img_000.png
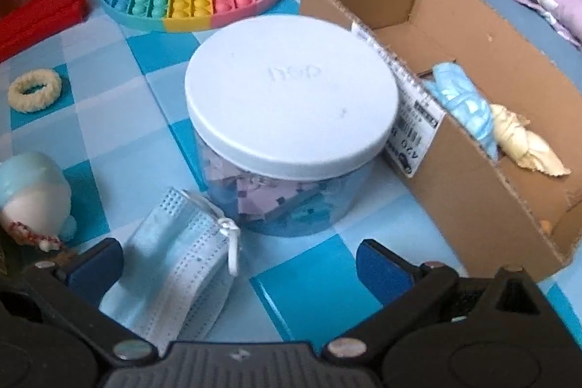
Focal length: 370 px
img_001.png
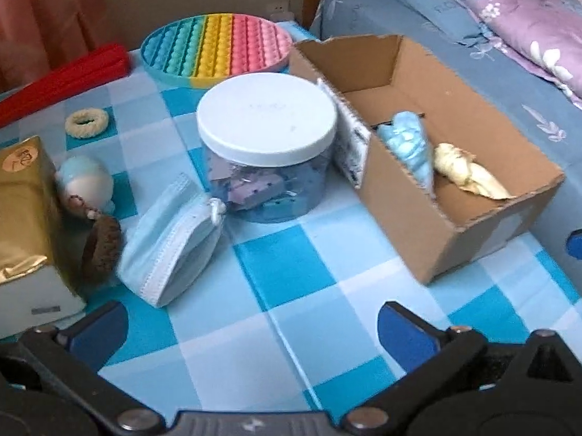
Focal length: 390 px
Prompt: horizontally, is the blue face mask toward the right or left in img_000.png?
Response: Left

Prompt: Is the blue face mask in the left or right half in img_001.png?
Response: Left

